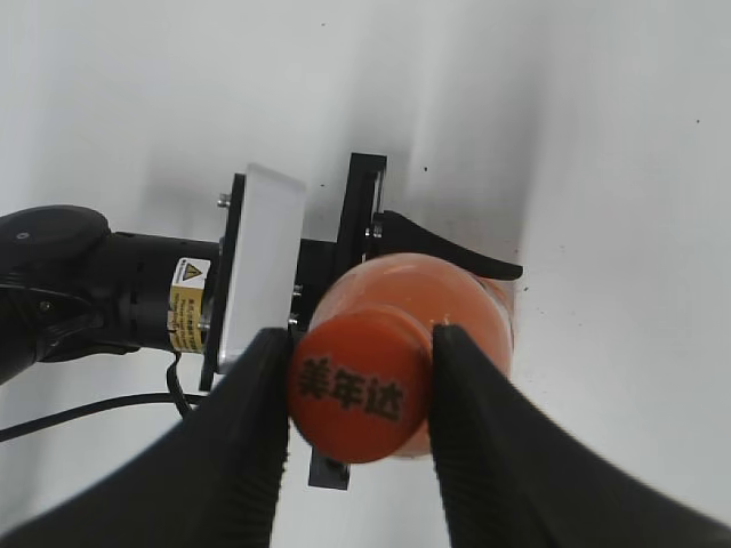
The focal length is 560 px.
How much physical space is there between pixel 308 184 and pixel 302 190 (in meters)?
0.154

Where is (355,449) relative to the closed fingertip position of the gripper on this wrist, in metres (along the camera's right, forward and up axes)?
(-0.001, -0.011, -0.012)

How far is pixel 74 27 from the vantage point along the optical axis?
0.409 meters

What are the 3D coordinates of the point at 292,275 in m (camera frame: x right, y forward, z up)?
(-0.027, 0.200, -0.007)

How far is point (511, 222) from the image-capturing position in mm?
327

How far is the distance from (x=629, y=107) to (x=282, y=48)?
213 mm

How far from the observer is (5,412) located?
0.429 metres

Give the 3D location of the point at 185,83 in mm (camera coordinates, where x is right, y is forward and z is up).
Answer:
(-126, 386, 118)

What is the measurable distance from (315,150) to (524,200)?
0.440 feet

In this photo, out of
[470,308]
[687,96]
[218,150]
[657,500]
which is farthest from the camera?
[218,150]

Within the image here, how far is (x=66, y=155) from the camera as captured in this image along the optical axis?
0.413 meters

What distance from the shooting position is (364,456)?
0.110 meters

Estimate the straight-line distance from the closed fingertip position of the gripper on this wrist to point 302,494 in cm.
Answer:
27.9

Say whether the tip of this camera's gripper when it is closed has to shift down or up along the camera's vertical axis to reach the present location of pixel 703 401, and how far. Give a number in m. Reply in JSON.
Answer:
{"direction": "down", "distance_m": 0.052}

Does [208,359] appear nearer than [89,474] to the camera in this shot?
Yes

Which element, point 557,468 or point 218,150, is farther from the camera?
point 218,150

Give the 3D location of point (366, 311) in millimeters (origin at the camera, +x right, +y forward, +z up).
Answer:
(-1, 116, -11)

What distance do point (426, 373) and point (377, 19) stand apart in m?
0.289

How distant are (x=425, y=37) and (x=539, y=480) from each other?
0.315 meters

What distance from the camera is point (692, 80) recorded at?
0.299 m

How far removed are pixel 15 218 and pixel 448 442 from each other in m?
0.241

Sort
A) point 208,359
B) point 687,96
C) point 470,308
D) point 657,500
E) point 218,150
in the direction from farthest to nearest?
1. point 218,150
2. point 687,96
3. point 208,359
4. point 470,308
5. point 657,500

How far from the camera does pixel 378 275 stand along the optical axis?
0.508 ft

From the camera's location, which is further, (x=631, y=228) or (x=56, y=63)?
(x=56, y=63)

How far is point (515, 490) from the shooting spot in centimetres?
6.7

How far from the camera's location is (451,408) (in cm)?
10.1

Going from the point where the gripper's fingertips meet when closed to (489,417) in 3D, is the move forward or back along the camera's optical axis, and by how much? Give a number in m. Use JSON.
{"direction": "back", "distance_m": 0.037}
